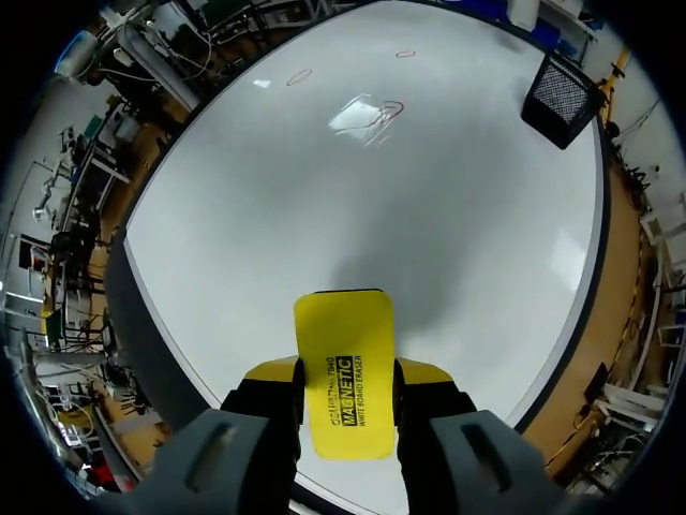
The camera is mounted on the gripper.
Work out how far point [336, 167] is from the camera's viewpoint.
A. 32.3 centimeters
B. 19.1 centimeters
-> B. 19.1 centimeters
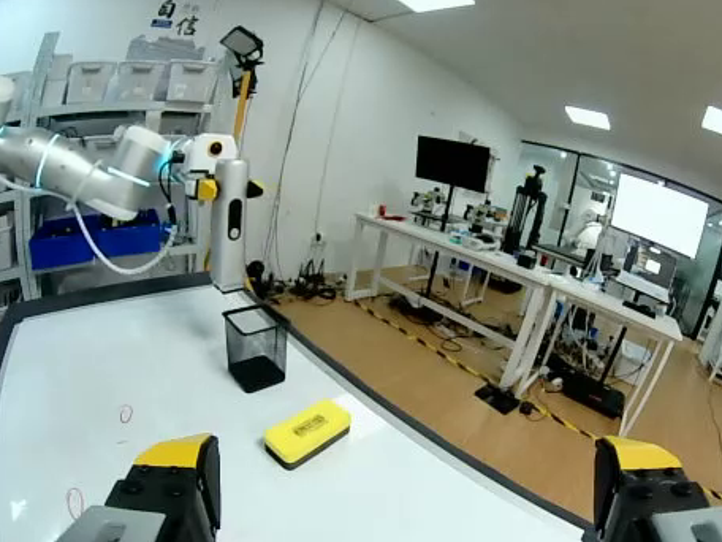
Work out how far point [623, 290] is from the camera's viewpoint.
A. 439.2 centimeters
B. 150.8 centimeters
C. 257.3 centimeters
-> B. 150.8 centimeters
